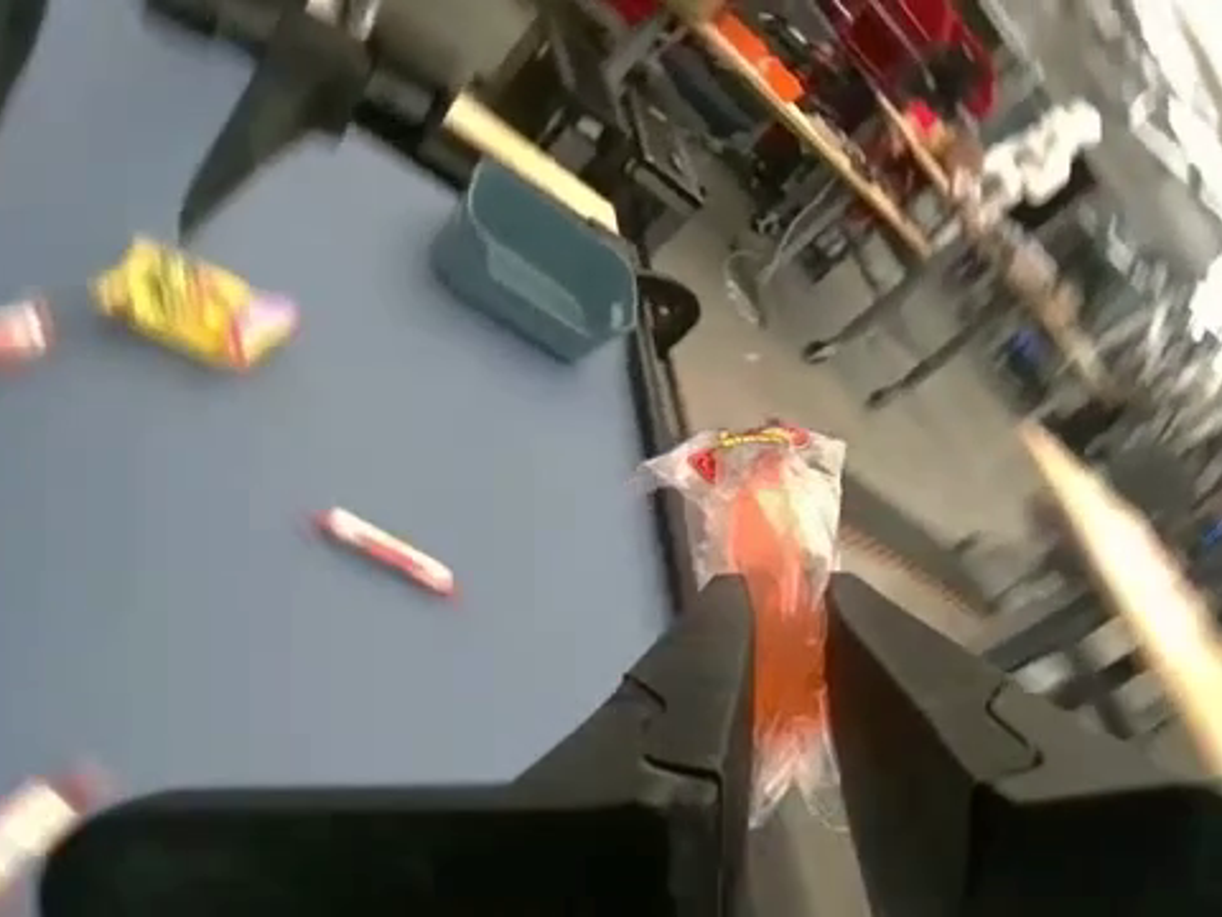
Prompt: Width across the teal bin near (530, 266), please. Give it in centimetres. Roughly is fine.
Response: approx. 16 cm

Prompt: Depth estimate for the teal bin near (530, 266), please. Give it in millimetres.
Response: approx. 678 mm

